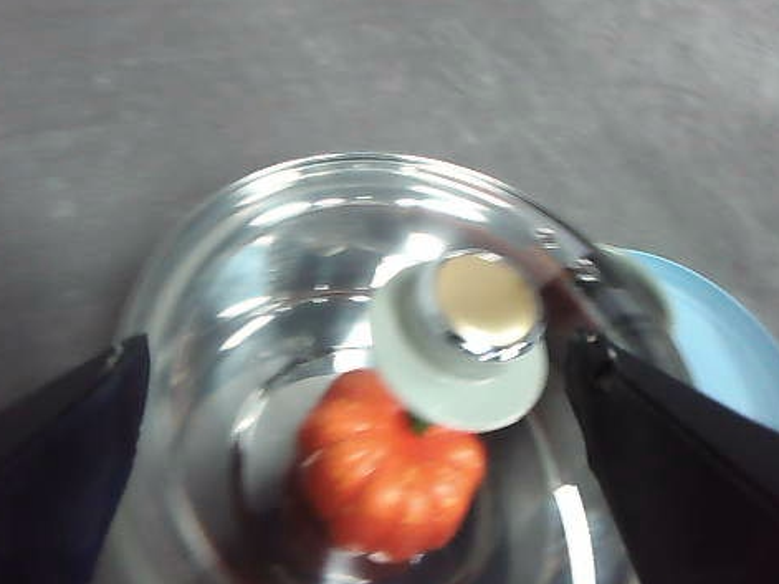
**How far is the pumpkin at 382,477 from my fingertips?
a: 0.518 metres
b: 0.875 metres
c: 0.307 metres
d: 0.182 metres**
d: 0.182 metres

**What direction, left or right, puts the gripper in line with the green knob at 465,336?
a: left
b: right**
b: right

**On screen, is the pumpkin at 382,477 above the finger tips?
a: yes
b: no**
b: no

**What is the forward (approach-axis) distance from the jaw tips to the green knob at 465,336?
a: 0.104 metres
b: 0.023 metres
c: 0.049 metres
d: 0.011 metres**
a: 0.104 metres

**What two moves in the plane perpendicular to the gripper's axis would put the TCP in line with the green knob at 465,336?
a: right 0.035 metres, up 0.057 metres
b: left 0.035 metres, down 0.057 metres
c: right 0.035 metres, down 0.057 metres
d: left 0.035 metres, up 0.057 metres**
c: right 0.035 metres, down 0.057 metres

